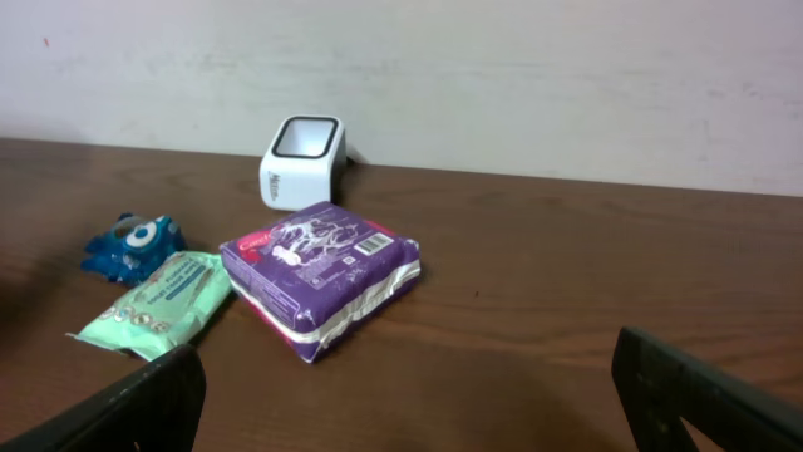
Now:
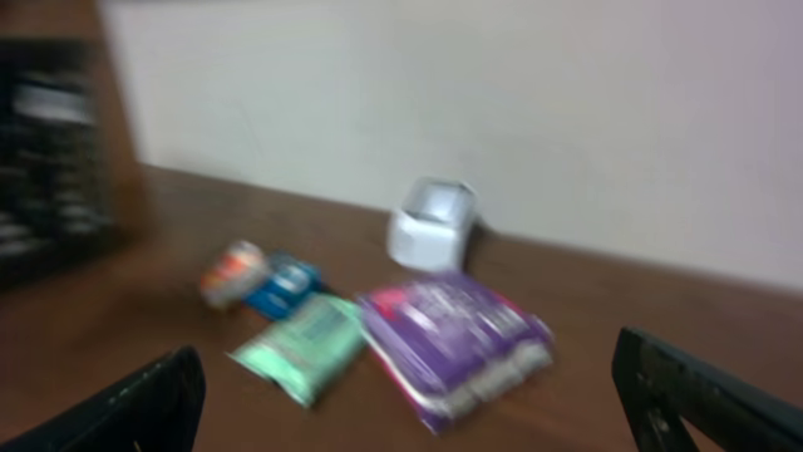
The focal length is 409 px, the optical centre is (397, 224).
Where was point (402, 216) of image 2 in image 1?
[269, 158]
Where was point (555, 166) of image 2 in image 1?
[421, 90]
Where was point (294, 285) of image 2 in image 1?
[143, 244]
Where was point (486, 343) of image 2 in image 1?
[357, 269]
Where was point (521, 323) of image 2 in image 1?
[391, 244]
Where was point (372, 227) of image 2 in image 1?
[241, 175]
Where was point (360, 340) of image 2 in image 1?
[227, 289]
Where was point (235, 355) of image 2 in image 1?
[79, 334]
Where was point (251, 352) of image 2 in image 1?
[97, 326]
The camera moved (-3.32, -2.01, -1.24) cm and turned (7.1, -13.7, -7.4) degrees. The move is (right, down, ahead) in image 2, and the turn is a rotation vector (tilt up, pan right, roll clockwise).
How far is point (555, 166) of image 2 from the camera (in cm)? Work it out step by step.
Same point in image 1: (421, 90)
Lens distortion: small
Corrected for the turn = (421, 90) rotated by (-7.1, 13.7, 7.4) degrees = (534, 150)
Parallax in x = 534 - 555 = -21 px
Pixels from centre = 534 - 397 = 137 px
Depth = (focal length * move right - pixels from centre * move ahead) / parallax = (409 * (-3.32) - 137 * (-1.24)) / (-21) = (-1357.88 - (-169.88)) / (-21) = -1188 / (-21) = 56.6 cm
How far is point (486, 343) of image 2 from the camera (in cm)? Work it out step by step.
Same point in image 1: (357, 269)
Lens distortion: small
Corrected for the turn = (357, 269) rotated by (-7.1, 13.7, 7.4) degrees = (446, 322)
Parallax in x = 446 - 486 = -40 px
Pixels from centre = 446 - 397 = 49 px
Depth = (focal length * move right - pixels from centre * move ahead) / parallax = (409 * (-3.32) - 49 * (-1.24)) / (-40) = (-1357.88 - (-60.76)) / (-40) = -1297.12 / (-40) = 32.4 cm
